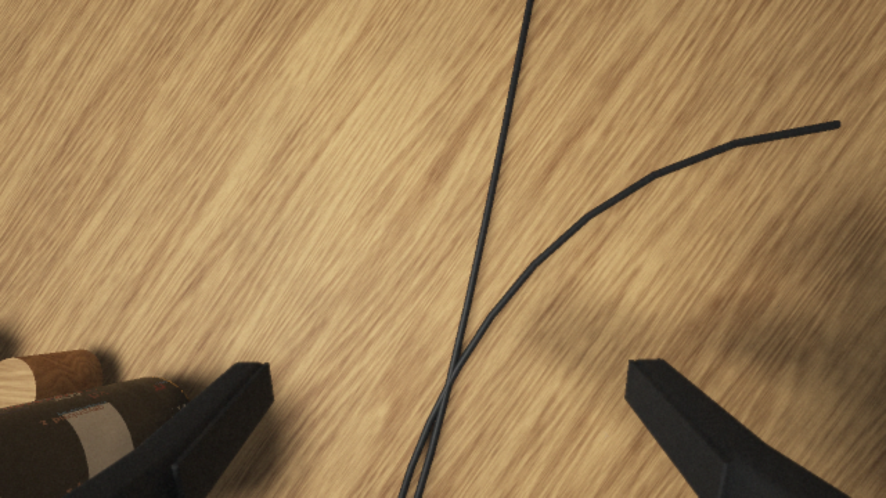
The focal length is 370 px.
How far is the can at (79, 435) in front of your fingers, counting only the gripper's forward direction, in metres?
Approximately 0.057 metres.
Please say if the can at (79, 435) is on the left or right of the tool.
Left, I think.
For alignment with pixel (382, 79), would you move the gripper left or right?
My answer: left.
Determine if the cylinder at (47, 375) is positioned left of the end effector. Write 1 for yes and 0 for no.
1
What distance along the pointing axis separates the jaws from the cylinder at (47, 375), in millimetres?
The cylinder at (47, 375) is 106 millimetres ahead.
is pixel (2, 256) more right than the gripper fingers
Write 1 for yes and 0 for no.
0
